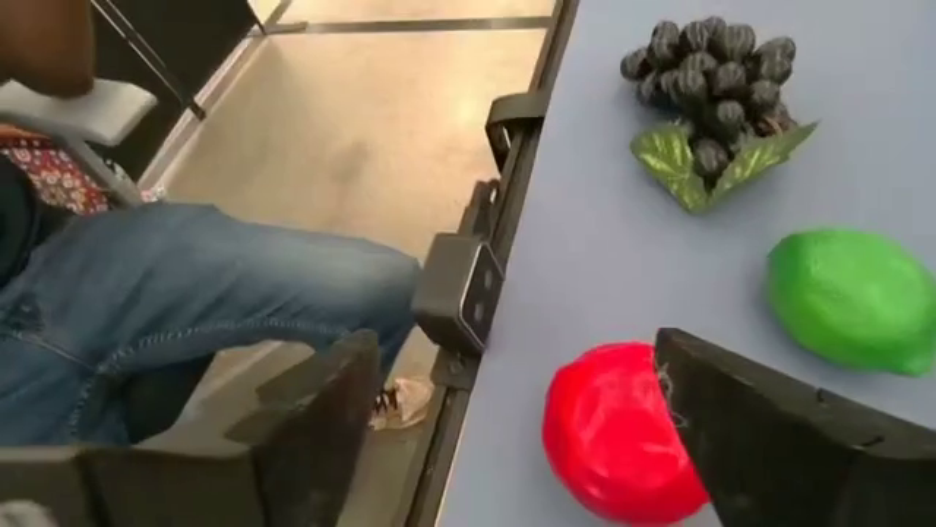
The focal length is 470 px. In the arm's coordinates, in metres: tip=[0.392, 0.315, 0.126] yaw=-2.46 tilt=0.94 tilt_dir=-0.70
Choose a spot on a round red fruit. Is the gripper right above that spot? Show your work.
Round red fruit: at (626, 436)
Spot straight below the gripper: (552, 425)
Gap right in the picture ≈ 0.025 m
Gap up in the picture ≈ -0.007 m
Picture right, in the arm's axes = (cos(yaw), sin(yaw)) = (cos(-2.46), sin(-2.46)) = (-0.777, -0.630)
Picture up, in the arm's axes = (-sin(yaw), cos(yaw)) = (0.630, -0.777)
Move = gap right * picture right + gap up * picture up = 0.025 * (-0.777, -0.630) + (-0.007) * (0.630, -0.777) = (-0.024, -0.010) m
Goal = tip + move = (0.392, 0.315) + (-0.024, -0.010) = (0.368, 0.305) m
Distance to move = sqrt((-0.024)^2 + (-0.010)^2) = 0.026 m
Lined up (within 0.02 m)? 0.026 >= 0.02, so no
